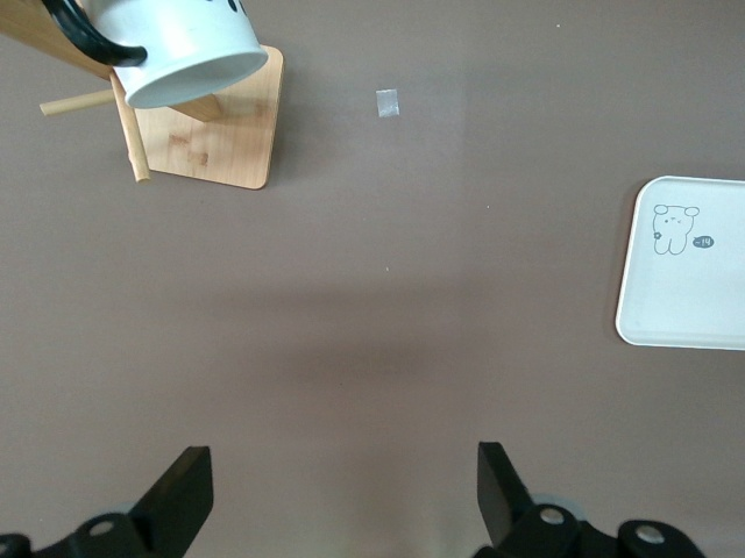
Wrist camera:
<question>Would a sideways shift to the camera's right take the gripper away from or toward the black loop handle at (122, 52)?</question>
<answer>away from</answer>
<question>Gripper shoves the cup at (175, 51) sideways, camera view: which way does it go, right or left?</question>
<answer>left</answer>
